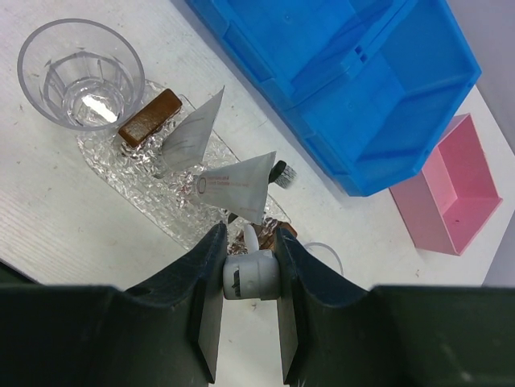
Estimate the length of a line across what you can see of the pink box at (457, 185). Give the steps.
Actual size ≈ 17.5 cm
Edge pixels: (412, 236), (484, 156)
Size in the image = √((484 - 412)² + (236 - 156)²) = 108 px
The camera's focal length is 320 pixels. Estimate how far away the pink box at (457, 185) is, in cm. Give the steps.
Depth = focal length · actual size / size in the image = 320 · 17.5 / 108 = 51.9 cm
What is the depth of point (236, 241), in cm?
36.7
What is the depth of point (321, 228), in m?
0.45
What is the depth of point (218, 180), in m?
0.26
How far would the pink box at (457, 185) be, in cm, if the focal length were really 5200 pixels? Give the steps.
Depth = focal length · actual size / size in the image = 5200 · 17.5 / 108 = 842.6 cm
